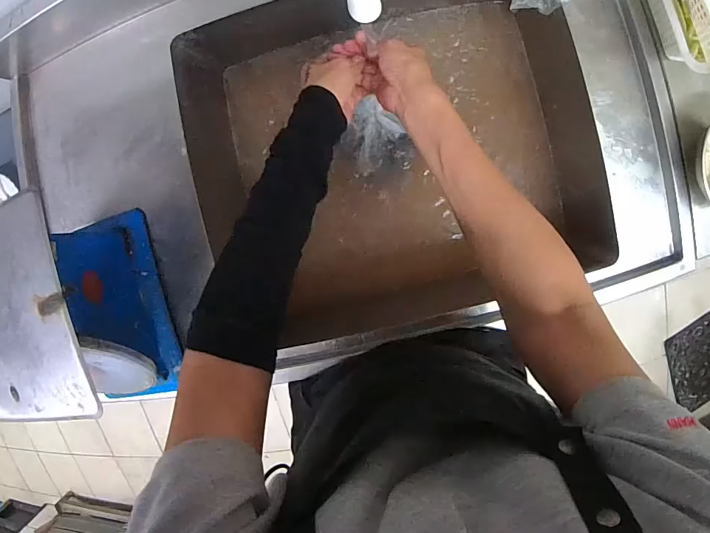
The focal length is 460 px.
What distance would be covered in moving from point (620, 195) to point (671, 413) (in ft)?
1.46

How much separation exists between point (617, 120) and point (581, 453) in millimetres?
521

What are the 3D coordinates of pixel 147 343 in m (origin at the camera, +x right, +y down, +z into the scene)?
(-0.317, 0.123, 0.637)

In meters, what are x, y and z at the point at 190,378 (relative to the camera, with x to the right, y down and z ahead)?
(-0.131, 0.091, 0.338)

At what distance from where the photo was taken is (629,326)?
1563 millimetres

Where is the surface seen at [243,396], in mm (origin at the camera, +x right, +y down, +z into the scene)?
(-88, 103, 339)

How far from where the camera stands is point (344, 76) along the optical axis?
0.48m

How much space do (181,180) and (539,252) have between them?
52.2 centimetres

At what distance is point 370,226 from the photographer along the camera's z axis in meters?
0.89

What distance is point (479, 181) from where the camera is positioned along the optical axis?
16.68 inches

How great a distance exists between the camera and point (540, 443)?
27.8cm

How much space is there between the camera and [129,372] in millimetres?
589

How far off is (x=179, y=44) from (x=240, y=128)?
24.9 centimetres

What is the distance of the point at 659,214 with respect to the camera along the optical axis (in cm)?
58.7

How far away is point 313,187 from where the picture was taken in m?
0.45

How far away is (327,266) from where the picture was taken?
0.93 meters

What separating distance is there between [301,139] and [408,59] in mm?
155
